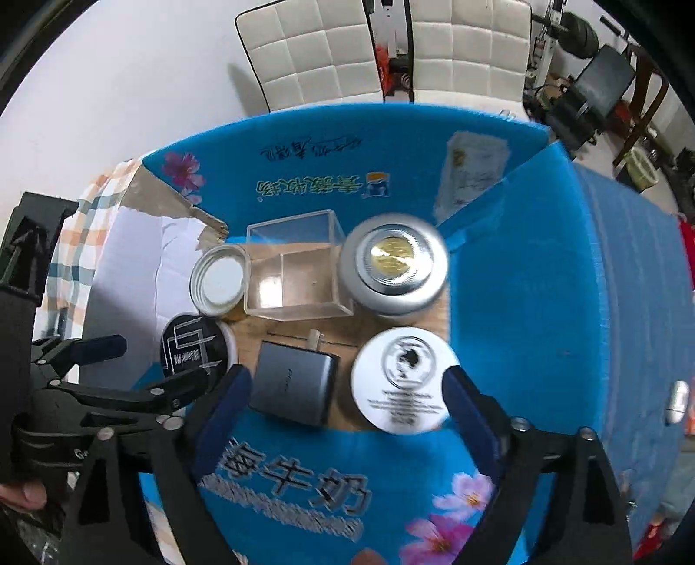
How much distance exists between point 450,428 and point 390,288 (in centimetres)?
11.0

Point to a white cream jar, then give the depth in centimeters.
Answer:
(406, 378), 14.4 centimeters

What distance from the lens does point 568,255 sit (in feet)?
0.32

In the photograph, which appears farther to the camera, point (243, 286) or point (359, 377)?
point (243, 286)

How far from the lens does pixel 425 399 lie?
0.453ft

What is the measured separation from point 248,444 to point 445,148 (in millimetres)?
234

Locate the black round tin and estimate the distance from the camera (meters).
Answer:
(193, 350), 0.179 meters

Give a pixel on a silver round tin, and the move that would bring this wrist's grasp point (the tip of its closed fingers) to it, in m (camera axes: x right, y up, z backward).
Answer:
(393, 265), offset (0.026, 0.053, -0.017)

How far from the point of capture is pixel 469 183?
151mm

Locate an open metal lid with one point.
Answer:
[219,280]

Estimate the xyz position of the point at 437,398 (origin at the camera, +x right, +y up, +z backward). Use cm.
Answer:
(5.2, -5.8, -13.7)

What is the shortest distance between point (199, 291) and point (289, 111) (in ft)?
0.51

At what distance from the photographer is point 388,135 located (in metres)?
0.14

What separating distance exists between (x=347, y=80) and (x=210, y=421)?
3.010 ft

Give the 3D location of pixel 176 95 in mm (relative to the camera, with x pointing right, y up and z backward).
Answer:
(-492, 583, -497)

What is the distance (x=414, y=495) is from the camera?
0.390ft

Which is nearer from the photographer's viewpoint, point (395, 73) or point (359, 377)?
point (359, 377)

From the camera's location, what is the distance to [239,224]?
0.22m

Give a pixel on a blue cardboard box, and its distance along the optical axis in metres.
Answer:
(542,304), 0.114 metres

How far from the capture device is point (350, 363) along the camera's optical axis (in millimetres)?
192

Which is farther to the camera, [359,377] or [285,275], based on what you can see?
[285,275]

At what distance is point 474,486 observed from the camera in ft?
0.37

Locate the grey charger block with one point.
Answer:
(293, 383)
